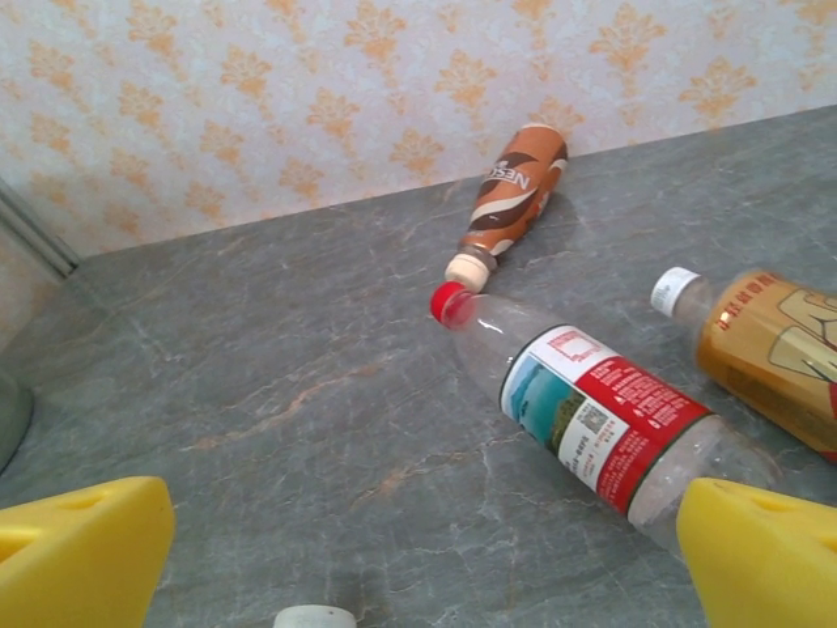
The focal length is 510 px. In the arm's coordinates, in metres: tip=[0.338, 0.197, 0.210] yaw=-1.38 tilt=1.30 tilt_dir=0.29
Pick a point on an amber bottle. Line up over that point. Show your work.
Amber bottle: pixel (772, 355)
Spot straight below the gripper: below the picture
Gap right in the picture ≈ 0.126 m
Gap up in the picture ≈ 0.117 m
Picture right, in the arm's axes = (cos(yaw), sin(yaw)) = (cos(-1.38), sin(-1.38)) = (0.190, -0.982)
Picture up, in the arm's axes = (-sin(yaw), cos(yaw)) = (0.982, 0.190)
Move = gap right × picture right + gap up × picture up = 0.126 × (0.190, -0.982) + 0.117 × (0.982, 0.190) = (0.139, -0.102) m
New position = tip + move = (0.338, 0.197) + (0.139, -0.102) = (0.477, 0.095) m
Distance to move = √(0.139² + (-0.102)²) = 0.172 m
Lined up to begin with (within 0.02 m)? 0.172 ≥ 0.02, so no
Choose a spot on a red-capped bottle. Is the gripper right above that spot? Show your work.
Red-capped bottle: pixel (589, 407)
Spot straight below the gripper: below the picture
Gap right in the picture ≈ 0.038 m
Gap up in the picture ≈ 0.106 m
Picture right, in the arm's axes = (cos(yaw), sin(yaw)) = (cos(-1.38), sin(-1.38)) = (0.190, -0.982)
Picture up, in the arm's axes = (-sin(yaw), cos(yaw)) = (0.982, 0.190)
Move = gap right × picture right + gap up × picture up = 0.038 × (0.190, -0.982) + 0.106 × (0.982, 0.190) = (0.111, -0.017) m
New position = tip + move = (0.338, 0.197) + (0.111, -0.017) = (0.449, 0.180) m
Distance to move = √(0.111² + (-0.017)²) = 0.112 m
Lined up (within 0.02 m)? 0.112 ≥ 0.02, so no
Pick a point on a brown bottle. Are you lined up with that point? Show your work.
Brown bottle: pixel (510, 196)
Spot straight below the gripper: below the picture
Gap right in the picture ≈ 0.025 m
Gap up in the picture ≈ 0.320 m
Picture right, in the arm's axes = (cos(yaw), sin(yaw)) = (cos(-1.38), sin(-1.38)) = (0.190, -0.982)
Picture up, in the arm's axes = (-sin(yaw), cos(yaw)) = (0.982, 0.190)
Move = gap right × picture right + gap up × picture up = 0.025 × (0.190, -0.982) + 0.320 × (0.982, 0.190) = (0.319, 0.036) m
New position = tip + move = (0.338, 0.197) + (0.319, 0.036) = (0.657, 0.233) m
Distance to move = √(0.319² + 0.036²) = 0.321 m
Lined up (within 0.02 m)? 0.321 ≥ 0.02, so no
